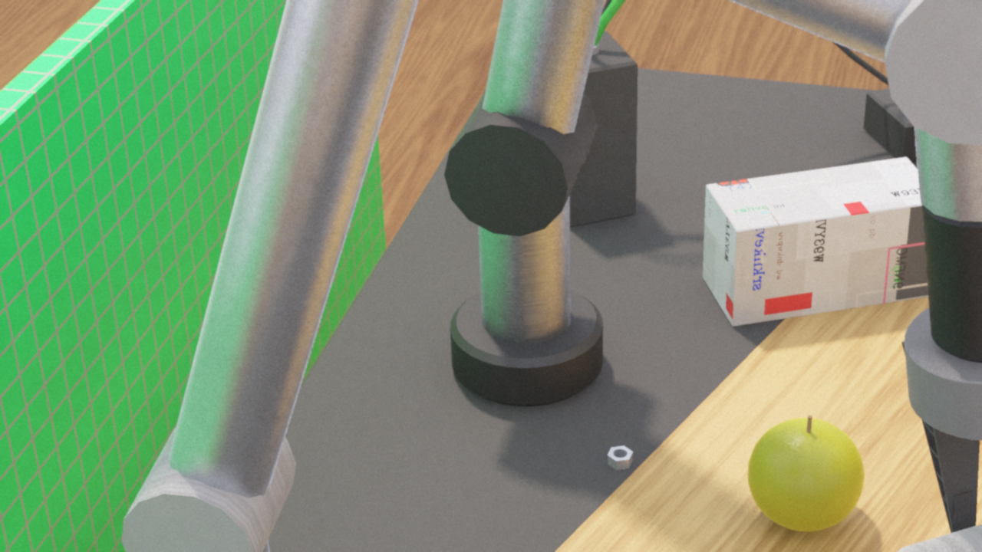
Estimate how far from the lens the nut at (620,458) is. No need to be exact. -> 106 centimeters.
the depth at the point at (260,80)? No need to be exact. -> 134 centimeters.
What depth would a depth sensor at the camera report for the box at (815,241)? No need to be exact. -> 116 centimeters.
